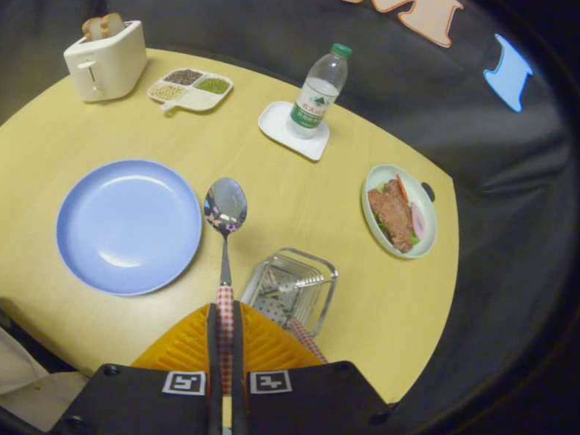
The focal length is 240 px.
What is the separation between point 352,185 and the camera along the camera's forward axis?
1.455 feet

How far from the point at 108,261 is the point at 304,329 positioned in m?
0.262

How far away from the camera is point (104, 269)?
0.240 metres

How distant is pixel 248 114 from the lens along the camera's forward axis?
434mm

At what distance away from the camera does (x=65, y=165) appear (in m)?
0.269

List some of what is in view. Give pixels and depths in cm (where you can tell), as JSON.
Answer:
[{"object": "wire cutlery holder", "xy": [291, 285]}, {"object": "spoon", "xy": [224, 206]}, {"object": "yellow table", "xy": [44, 136], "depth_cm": 26.5}, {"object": "blue plate", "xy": [128, 225], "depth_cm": 27.6}, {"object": "water bottle", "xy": [318, 91]}, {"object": "white toaster", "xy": [106, 59], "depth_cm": 24.1}]

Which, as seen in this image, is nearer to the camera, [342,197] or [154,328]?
[154,328]

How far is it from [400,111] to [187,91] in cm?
54.4

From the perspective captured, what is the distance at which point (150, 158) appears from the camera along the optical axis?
1.085ft

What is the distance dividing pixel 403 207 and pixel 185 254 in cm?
37.1

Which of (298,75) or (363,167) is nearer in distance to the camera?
(363,167)

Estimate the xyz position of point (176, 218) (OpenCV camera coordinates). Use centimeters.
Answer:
(-15.2, 0.3, 30.2)

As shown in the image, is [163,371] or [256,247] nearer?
[163,371]

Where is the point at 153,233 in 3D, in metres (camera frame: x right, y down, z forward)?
(-0.180, 0.026, 0.285)

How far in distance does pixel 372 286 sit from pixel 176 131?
451 millimetres

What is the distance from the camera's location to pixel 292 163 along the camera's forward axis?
1.368 ft

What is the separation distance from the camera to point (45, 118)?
0.274 m

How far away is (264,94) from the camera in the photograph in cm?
47.7
